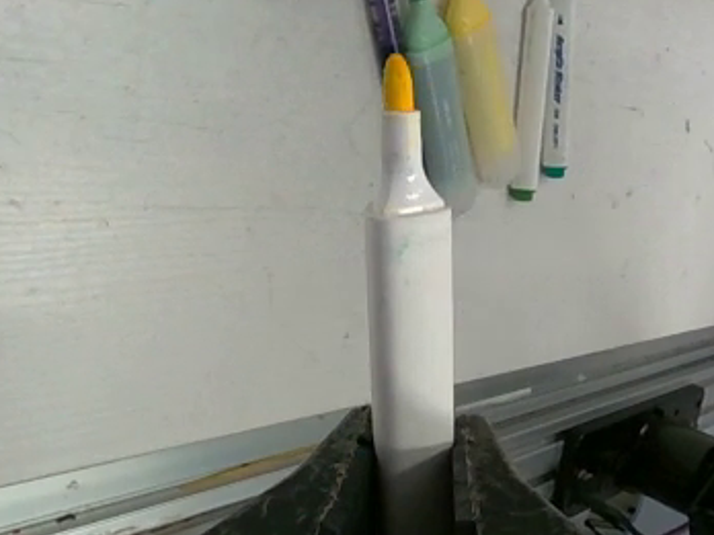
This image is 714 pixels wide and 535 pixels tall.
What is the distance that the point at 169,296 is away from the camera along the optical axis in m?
0.296

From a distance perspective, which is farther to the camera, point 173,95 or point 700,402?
point 700,402

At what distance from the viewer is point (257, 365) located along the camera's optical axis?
33.1cm

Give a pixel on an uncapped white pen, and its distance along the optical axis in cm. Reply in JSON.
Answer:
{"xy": [413, 290], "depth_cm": 11.3}

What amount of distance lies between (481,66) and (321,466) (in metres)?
0.274

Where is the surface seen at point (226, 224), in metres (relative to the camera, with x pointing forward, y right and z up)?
(0.304, -0.047, 0.015)

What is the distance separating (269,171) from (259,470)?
133 millimetres

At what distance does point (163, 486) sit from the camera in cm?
32.3

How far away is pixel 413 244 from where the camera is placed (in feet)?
0.367

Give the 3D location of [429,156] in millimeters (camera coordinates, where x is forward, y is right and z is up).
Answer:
(352, 32, 47)

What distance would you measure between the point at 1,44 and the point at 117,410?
0.126 m

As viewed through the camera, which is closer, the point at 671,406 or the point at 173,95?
the point at 173,95

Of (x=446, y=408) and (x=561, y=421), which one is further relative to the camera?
(x=561, y=421)

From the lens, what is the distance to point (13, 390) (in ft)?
0.876

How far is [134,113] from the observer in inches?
10.65

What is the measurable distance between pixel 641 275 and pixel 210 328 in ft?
1.095

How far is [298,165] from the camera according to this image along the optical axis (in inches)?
12.55

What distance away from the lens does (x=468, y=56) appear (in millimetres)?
349
